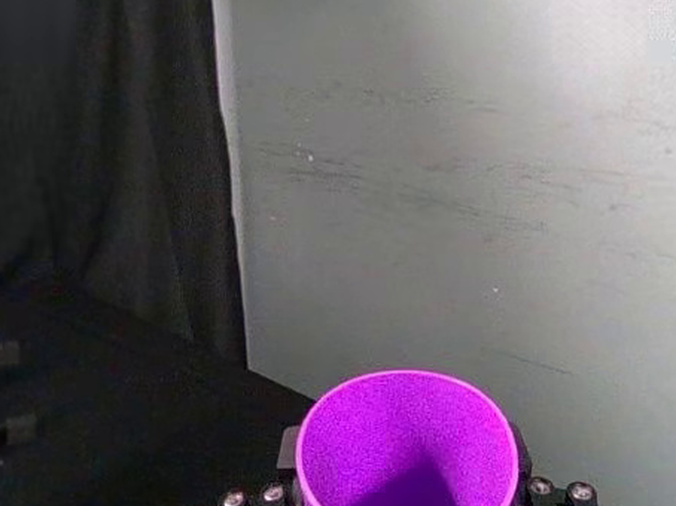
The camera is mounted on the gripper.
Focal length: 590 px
Question: From the camera, how far is the spot at [434, 410]? Tell me briefly.
Answer: Roughly 16.2 cm.

Question: Which is the more distant of the spot at [646, 447] and the spot at [377, 173]? Answer in a sentence.
Answer: The spot at [377, 173], it's more distant.

Question: I wonder if the spot at [386, 323] is further away from the camera than the spot at [643, 88]. (yes/no)
Answer: yes

